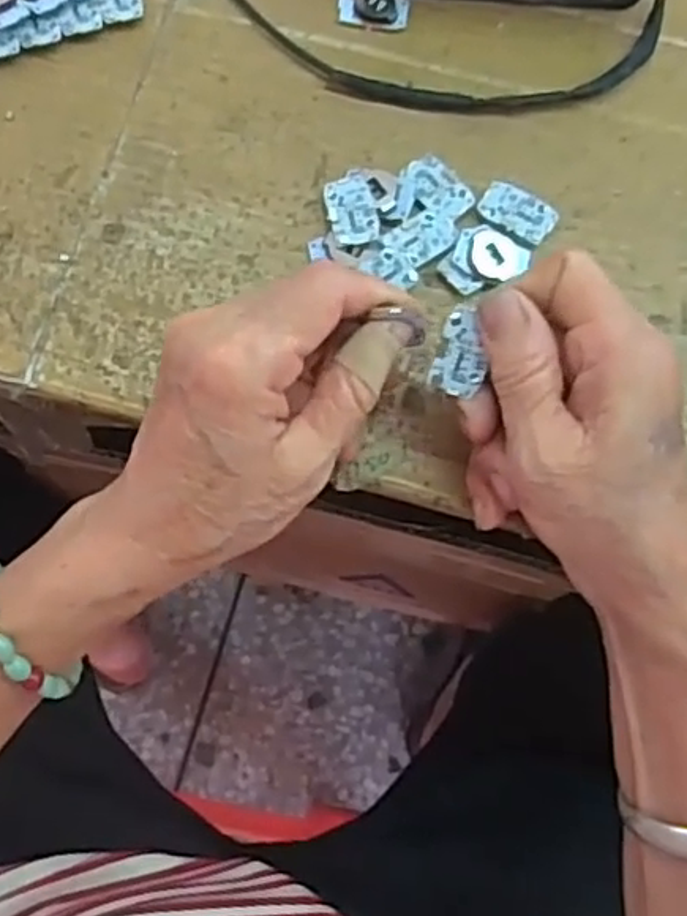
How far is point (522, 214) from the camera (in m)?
0.360
